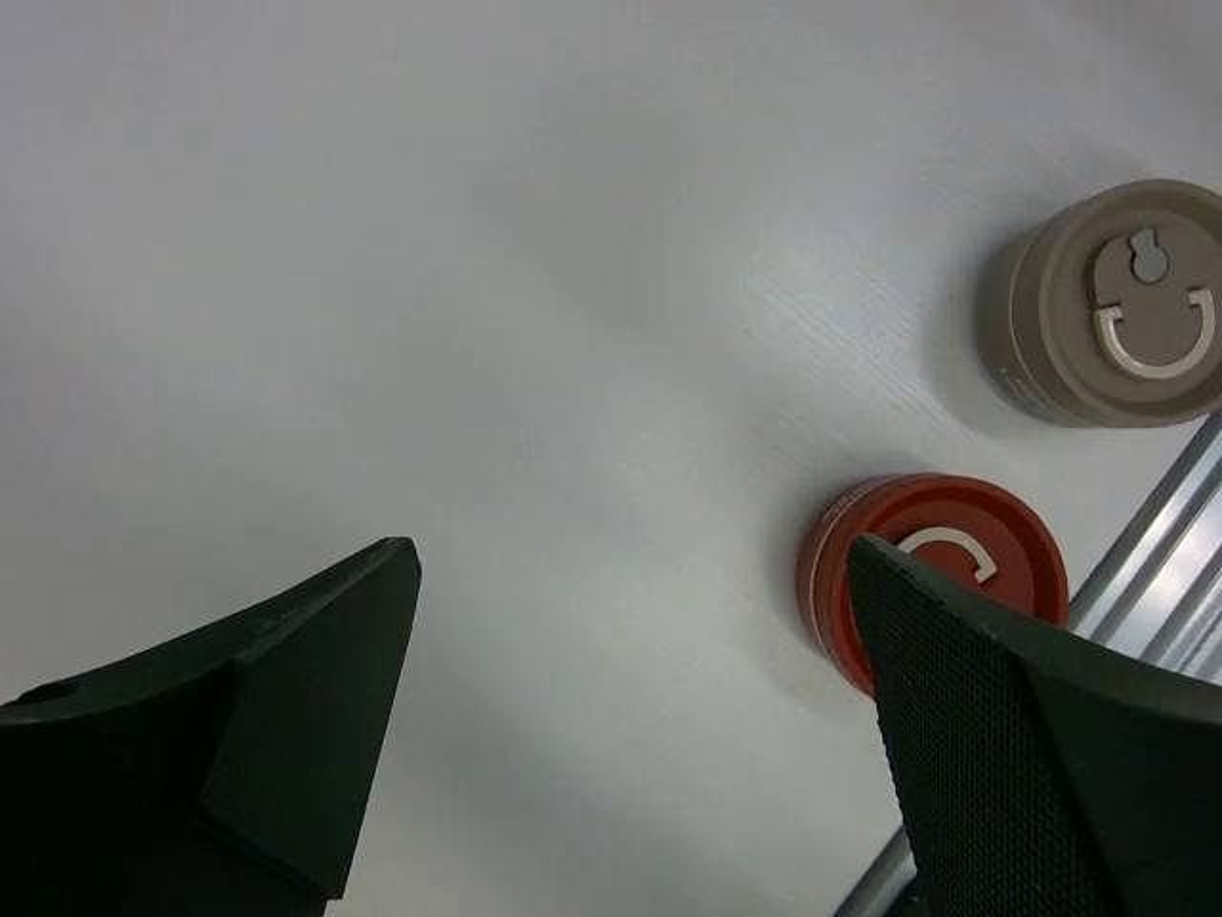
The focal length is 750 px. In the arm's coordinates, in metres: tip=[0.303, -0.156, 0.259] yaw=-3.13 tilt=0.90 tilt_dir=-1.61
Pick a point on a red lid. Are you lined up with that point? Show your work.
Red lid: pixel (965, 526)
Where the gripper would land if lowered straight down: (605, 511)
Offset right in the picture: about 0.168 m
Offset up in the picture: about -0.006 m
Picture right, in the arm's axes = (cos(yaw), sin(yaw)) = (cos(-3.13), sin(-3.13)) = (-1.000, -0.012)
Picture up, in the arm's axes = (-sin(yaw), cos(yaw)) = (0.012, -1.000)
Move = offset right * picture right + offset up * picture up = 0.168 * (-1.000, -0.012) + (-0.006) * (0.012, -1.000) = (-0.168, 0.004) m
New position = tip + move = (0.303, -0.156) + (-0.168, 0.004) = (0.135, -0.152) m
Length of the move = sqrt((-0.168)^2 + 0.004^2) = 0.168 m
Lined up (within 0.02 m)? 0.168 >= 0.02, so no
